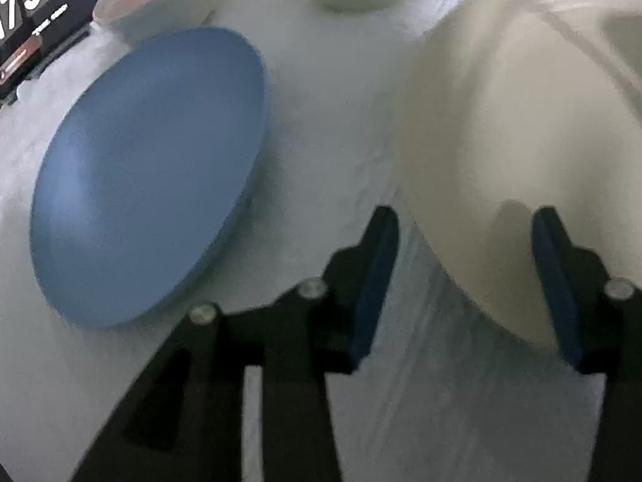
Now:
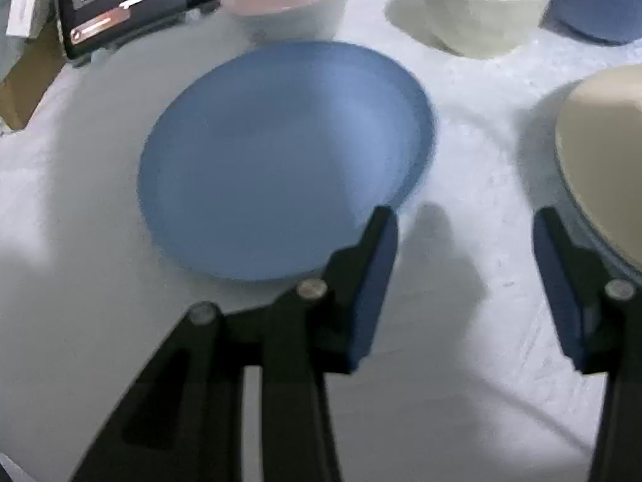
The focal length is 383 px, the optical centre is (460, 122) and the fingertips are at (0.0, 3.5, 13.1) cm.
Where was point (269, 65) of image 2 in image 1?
[134, 71]
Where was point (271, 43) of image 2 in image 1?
[143, 42]
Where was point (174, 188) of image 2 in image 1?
[60, 227]
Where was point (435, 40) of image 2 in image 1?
[314, 0]
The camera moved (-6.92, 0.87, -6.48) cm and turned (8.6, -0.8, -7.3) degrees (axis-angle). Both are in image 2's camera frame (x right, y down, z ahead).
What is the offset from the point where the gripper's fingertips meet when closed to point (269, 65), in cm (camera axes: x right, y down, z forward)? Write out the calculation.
Match in image 1: (134, 71)
Lens distortion: too large to triangulate
Estimated depth ≈ 26.2 cm
Right of the camera ≈ -14.5 cm
Down from the camera ≈ -4.3 cm
From the fingertips = (right, down, depth) − fingertips = (-14.5, -4.3, 26.2) − (0.0, 3.5, 13.1) = (-14.5, -7.8, 13.1) cm
Between the fingers? no
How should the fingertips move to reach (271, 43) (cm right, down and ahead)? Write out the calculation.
Match in image 1: (143, 42)
Lens distortion: too large to triangulate
Estimated depth ≈ 27.4 cm
Right of the camera ≈ -15.1 cm
Down from the camera ≈ -6.3 cm
From the fingertips = (right, down, depth) − fingertips = (-15.1, -6.3, 27.4) − (0.0, 3.5, 13.1) = (-15.1, -9.8, 14.3) cm
Between the fingers? no
